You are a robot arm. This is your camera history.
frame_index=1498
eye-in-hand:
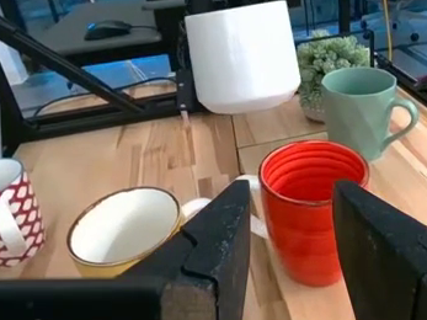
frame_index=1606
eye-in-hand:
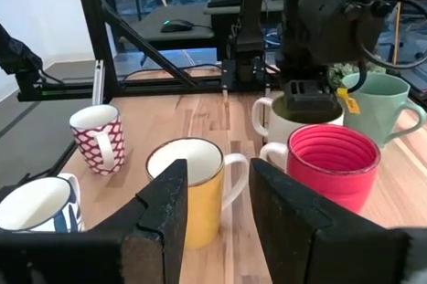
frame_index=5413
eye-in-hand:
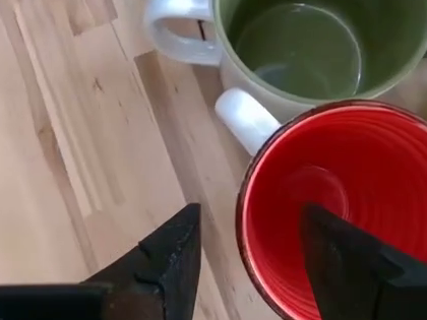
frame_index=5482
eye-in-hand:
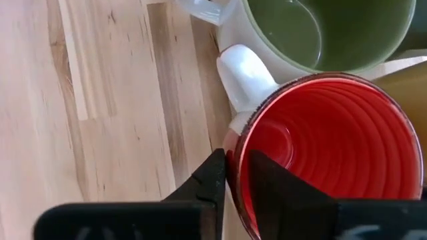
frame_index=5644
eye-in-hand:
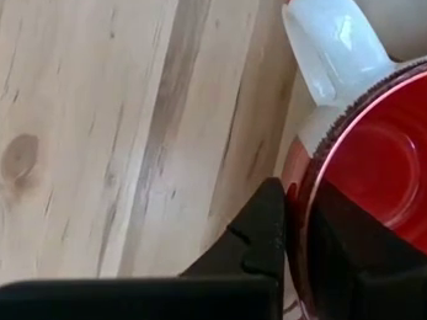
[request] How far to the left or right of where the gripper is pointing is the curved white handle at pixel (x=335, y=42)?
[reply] 0.9 cm right
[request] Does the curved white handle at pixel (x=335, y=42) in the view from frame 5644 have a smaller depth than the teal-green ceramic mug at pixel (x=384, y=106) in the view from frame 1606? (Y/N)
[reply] Y
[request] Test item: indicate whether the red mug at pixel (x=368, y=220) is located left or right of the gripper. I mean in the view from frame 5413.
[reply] right
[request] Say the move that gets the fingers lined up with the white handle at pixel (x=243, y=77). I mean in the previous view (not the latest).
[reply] 0.2 cm right, 3.9 cm up
